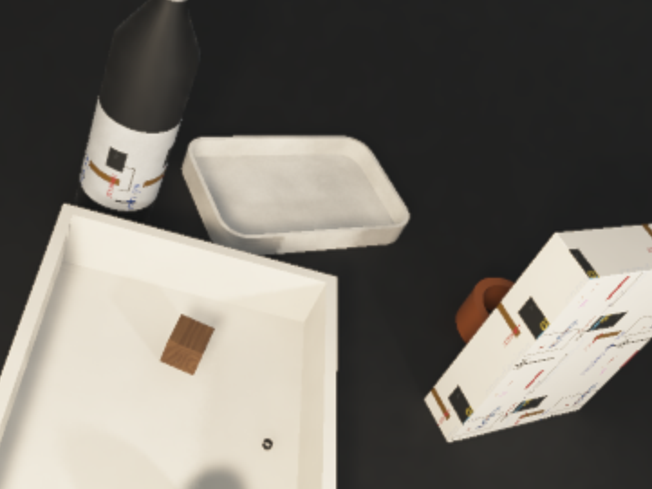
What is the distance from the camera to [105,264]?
90.6cm

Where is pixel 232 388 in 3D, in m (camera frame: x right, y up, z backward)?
(-0.097, -0.148, -0.872)

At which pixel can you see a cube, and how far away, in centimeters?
(186,345), 84.1 centimeters

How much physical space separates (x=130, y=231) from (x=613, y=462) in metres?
0.616

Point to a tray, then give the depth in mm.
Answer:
(291,193), 1115 mm

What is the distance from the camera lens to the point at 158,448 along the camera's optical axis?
797mm

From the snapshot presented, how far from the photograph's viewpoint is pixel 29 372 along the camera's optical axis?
2.627 ft

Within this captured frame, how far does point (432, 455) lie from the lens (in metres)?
0.912

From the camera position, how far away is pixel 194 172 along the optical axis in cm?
103.8

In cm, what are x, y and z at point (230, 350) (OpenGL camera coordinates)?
(-10.3, -11.3, -90.4)

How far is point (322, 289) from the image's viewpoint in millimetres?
930

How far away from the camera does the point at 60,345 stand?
0.833 m

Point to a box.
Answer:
[571,323]

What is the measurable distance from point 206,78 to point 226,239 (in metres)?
0.340

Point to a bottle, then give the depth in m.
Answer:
(141,103), 0.830 m

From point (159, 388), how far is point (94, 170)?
246 mm

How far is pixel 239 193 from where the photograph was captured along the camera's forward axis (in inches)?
42.41
